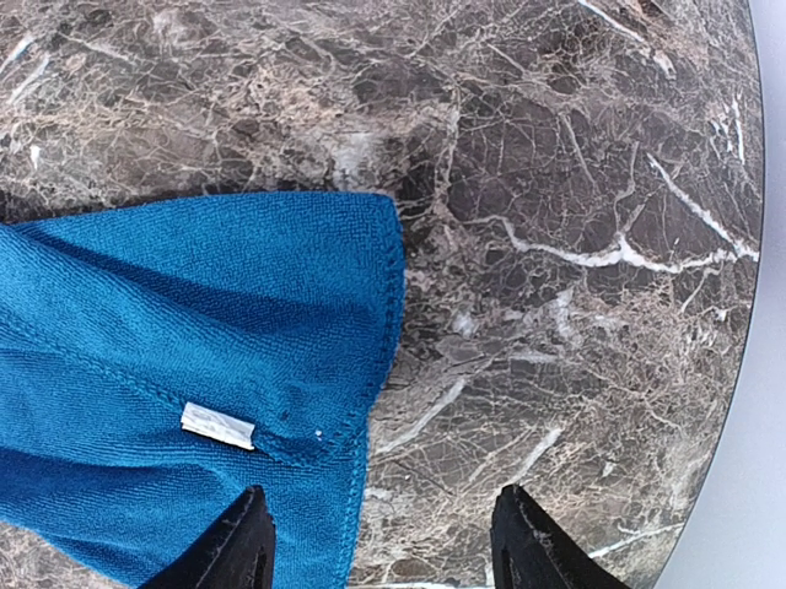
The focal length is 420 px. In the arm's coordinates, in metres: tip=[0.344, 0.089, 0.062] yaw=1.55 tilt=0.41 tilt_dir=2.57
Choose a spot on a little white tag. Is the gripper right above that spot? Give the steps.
Little white tag: at (205, 422)
Where the gripper would land: (355, 439)
Gap right in the picture ≈ -0.049 m
Gap up in the picture ≈ 0.008 m
Picture right, in the arm's axes = (cos(yaw), sin(yaw)) = (cos(1.55), sin(1.55)) = (0.021, 1.000)
Picture up, in the arm's axes = (-sin(yaw), cos(yaw)) = (-1.000, 0.021)
Move = gap right * picture right + gap up * picture up = -0.049 * (0.021, 1.000) + 0.008 * (-1.000, 0.021) = (-0.009, -0.049) m
New position = tip + move = (0.344, 0.089) + (-0.009, -0.049) = (0.335, 0.040) m
Length of the move = sqrt((-0.009)^2 + (-0.049)^2) = 0.050 m
Lined up (within 0.02 m)? 0.050 >= 0.02, so no
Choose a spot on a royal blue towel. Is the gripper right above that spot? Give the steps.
Royal blue towel: at (249, 307)
Where the gripper would land: (355, 439)
Gap right in the picture ≈ -0.032 m
Gap up in the picture ≈ 0.044 m
Picture right, in the arm's axes = (cos(yaw), sin(yaw)) = (cos(1.55), sin(1.55)) = (0.021, 1.000)
Picture up, in the arm's axes = (-sin(yaw), cos(yaw)) = (-1.000, 0.021)
Move = gap right * picture right + gap up * picture up = -0.032 * (0.021, 1.000) + 0.044 * (-1.000, 0.021) = (-0.045, -0.031) m
New position = tip + move = (0.344, 0.089) + (-0.045, -0.031) = (0.299, 0.058) m
Length of the move = sqrt((-0.045)^2 + (-0.031)^2) = 0.055 m
Lined up (within 0.02 m)? 0.055 >= 0.02, so no
